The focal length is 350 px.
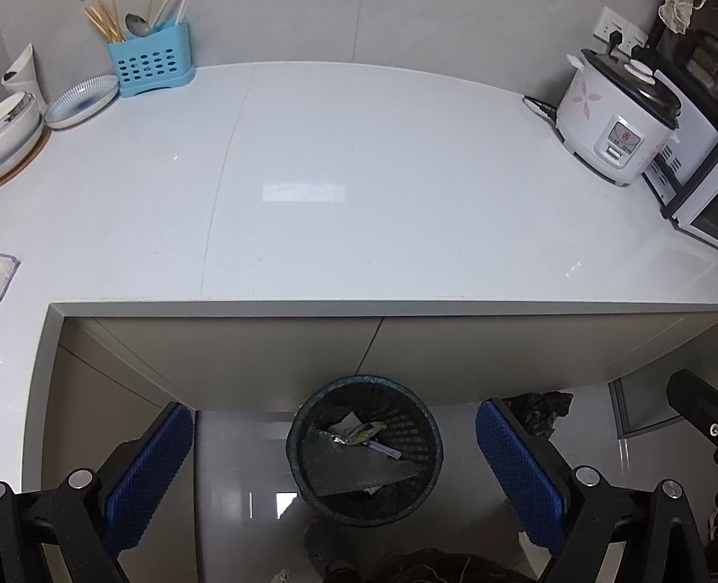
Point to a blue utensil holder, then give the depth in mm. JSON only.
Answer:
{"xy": [150, 63], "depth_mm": 468}

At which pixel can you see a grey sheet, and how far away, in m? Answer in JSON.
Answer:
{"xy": [356, 464], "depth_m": 0.669}

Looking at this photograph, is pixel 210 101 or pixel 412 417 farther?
pixel 412 417

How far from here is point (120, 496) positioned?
0.183 ft

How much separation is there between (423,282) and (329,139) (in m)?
0.257

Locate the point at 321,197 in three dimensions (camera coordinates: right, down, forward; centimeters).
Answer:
(-4.4, -11.4, 41.5)

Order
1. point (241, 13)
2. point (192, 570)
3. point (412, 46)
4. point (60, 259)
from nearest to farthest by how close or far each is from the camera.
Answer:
1. point (60, 259)
2. point (241, 13)
3. point (412, 46)
4. point (192, 570)

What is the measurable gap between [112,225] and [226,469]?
2.875 feet

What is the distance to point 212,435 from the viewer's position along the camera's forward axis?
0.985 meters

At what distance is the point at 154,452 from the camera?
7.5 centimetres

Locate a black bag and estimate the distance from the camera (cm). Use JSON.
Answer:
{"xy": [543, 404], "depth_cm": 103.9}

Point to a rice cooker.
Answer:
(617, 117)

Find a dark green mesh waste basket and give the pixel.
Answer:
(396, 499)

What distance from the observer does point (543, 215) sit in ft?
1.531

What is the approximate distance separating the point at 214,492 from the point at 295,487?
260 mm

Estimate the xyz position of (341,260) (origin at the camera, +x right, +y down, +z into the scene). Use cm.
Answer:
(-1.9, -3.3, 37.4)

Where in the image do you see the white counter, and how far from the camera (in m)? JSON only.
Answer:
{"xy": [394, 209], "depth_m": 0.421}

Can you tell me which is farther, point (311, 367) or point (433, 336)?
point (311, 367)

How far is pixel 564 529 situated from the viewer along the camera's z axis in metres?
0.054

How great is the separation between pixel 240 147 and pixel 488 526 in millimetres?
1305

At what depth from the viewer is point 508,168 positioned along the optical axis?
0.508 m

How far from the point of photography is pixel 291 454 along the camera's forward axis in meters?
0.538

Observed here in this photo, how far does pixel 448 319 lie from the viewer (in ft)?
1.501
